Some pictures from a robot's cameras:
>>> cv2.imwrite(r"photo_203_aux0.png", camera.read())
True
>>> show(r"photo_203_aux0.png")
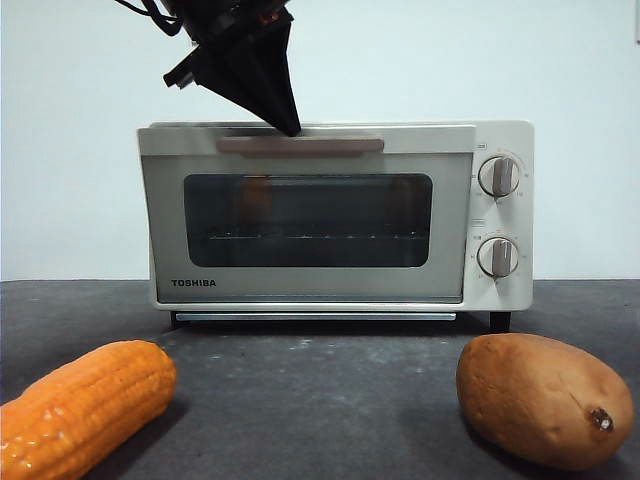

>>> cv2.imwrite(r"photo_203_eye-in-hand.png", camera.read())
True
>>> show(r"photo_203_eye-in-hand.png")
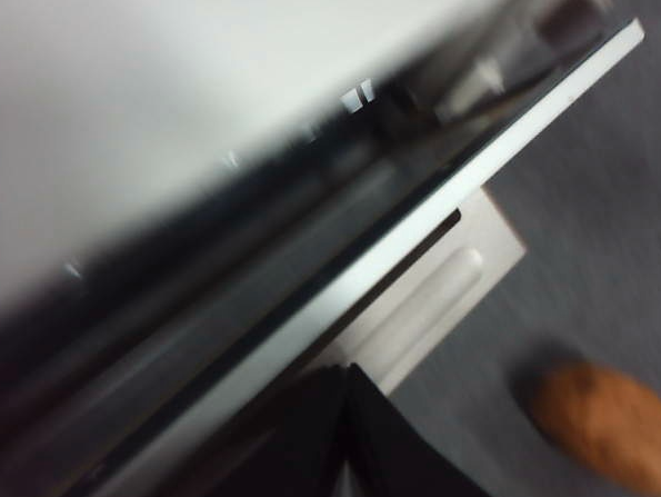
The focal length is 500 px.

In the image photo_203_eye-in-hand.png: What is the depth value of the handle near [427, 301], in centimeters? About 12.0 centimetres.
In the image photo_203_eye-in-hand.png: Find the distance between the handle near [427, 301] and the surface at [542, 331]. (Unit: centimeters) About 25.3 centimetres.
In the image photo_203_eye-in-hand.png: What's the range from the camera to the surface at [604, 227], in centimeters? About 37.0 centimetres.
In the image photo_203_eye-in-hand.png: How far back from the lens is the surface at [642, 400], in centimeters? About 28.5 centimetres.
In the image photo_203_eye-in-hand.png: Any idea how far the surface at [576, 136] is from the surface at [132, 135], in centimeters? About 36.8 centimetres.
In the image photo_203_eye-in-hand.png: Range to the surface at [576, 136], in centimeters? About 39.1 centimetres.
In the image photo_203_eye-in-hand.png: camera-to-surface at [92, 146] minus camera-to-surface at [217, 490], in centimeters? About 3.7 centimetres.
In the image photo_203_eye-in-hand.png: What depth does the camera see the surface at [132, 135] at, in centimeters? About 11.4 centimetres.
